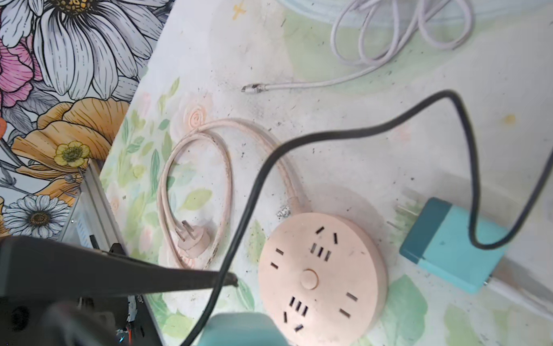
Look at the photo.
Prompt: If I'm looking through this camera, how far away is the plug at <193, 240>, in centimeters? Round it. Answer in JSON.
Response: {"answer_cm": 30}

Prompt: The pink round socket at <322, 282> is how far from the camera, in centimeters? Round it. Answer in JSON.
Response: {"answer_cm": 21}

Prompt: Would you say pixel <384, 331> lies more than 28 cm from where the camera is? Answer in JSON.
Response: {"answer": false}

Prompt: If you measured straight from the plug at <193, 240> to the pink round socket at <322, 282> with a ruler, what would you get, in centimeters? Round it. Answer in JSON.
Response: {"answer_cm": 16}

